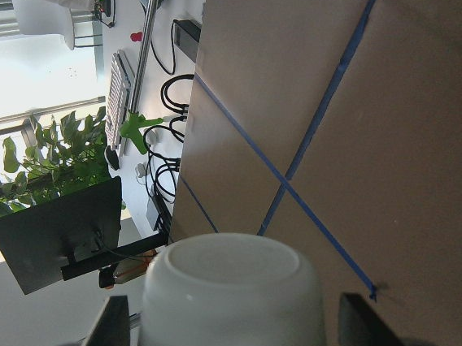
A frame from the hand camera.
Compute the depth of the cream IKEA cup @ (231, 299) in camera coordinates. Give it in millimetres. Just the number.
119
